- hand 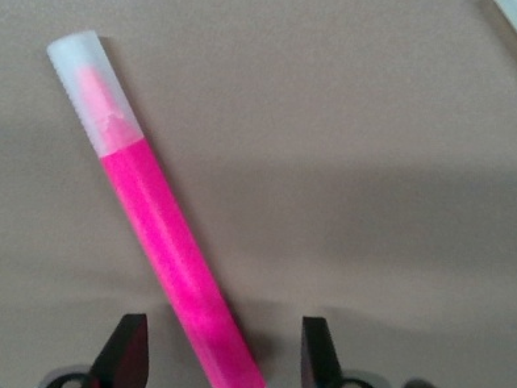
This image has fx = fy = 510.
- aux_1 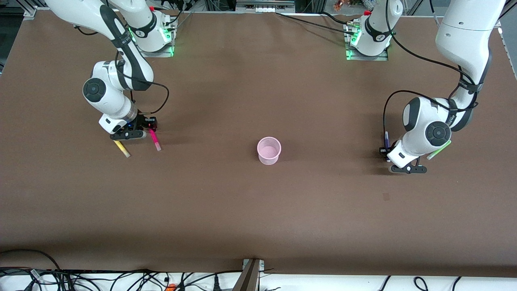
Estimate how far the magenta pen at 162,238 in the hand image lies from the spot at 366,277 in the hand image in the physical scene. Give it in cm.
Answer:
approx. 6.5 cm
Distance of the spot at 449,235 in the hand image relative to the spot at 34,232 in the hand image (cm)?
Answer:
approx. 13.2 cm
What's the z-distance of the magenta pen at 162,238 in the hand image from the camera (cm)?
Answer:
approx. 15.1 cm
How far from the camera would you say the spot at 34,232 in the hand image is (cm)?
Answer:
approx. 16.3 cm
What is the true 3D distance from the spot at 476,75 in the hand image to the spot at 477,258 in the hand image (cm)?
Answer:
approx. 5.7 cm
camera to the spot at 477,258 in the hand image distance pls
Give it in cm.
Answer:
approx. 16.3 cm
